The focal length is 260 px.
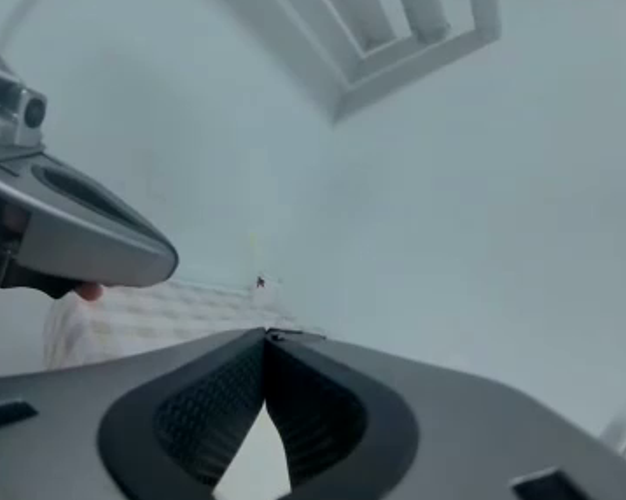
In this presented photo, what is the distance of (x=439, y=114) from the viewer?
0.72 meters

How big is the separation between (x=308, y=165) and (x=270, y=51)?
0.41 metres

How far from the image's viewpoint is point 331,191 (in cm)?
87.5

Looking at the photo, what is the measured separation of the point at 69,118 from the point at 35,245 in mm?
503

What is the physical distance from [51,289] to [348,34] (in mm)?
1176

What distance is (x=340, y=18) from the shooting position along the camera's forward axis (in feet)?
2.54

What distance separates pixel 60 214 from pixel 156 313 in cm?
43.7

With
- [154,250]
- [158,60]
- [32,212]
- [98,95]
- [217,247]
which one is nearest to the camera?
[32,212]

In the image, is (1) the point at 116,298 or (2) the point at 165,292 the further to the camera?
(2) the point at 165,292

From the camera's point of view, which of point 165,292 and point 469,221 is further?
point 469,221

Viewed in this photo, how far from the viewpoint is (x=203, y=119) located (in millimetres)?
556

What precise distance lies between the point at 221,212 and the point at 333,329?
0.46 meters

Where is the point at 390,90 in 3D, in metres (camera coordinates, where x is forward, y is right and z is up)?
(0.831, 0.298, 0.555)

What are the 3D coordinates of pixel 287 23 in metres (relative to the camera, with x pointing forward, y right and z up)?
(0.625, -0.053, 0.689)

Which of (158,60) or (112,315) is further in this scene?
(158,60)

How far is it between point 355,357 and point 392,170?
0.78m

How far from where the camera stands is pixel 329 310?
0.79 metres

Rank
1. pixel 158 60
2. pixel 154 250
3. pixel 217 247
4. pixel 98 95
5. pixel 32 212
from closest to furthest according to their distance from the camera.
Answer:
pixel 32 212 < pixel 154 250 < pixel 98 95 < pixel 158 60 < pixel 217 247

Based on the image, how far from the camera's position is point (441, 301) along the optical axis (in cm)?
64.5

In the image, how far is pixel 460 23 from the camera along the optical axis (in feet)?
2.34

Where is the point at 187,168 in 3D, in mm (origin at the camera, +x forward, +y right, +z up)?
(574, -305, 194)

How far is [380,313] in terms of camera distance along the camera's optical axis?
2.352 ft

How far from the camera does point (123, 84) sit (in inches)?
15.06
